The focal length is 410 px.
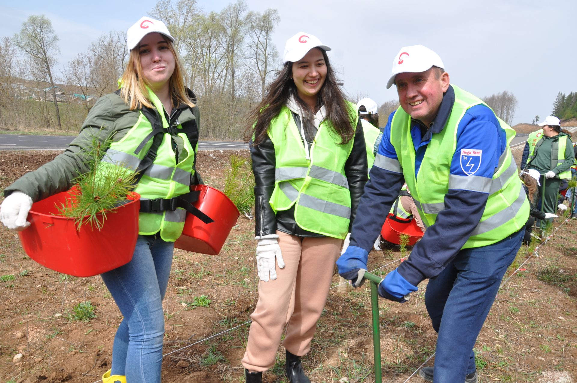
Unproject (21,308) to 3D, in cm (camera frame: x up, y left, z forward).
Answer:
(-93, 211, 323)

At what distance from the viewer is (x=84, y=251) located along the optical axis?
1.54 metres

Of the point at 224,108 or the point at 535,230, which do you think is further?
the point at 224,108

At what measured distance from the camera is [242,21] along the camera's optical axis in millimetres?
28453

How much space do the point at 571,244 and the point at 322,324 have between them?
554 cm

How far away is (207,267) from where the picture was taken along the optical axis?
434 cm

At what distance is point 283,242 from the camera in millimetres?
2197

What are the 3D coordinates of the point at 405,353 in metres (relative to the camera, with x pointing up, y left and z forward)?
(-1.17, -0.84, 2.95)

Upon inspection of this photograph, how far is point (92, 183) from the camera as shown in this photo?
1595 mm

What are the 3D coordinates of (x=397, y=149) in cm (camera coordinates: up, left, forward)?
(21, -55, 205)

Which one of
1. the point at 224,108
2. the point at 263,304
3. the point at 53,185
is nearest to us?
the point at 53,185

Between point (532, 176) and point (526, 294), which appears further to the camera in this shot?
point (532, 176)

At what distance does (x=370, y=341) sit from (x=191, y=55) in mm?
27244

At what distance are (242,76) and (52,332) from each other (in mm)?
26770

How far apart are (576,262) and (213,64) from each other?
26.2 m

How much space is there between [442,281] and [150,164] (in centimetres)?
161

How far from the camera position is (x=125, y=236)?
1.64 meters

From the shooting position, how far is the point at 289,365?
245cm

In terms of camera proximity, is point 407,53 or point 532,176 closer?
point 407,53

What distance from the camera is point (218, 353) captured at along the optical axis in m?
2.84

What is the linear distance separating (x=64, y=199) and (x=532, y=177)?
6.76 m

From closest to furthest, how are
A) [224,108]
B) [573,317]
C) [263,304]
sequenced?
[263,304], [573,317], [224,108]

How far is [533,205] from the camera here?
624cm
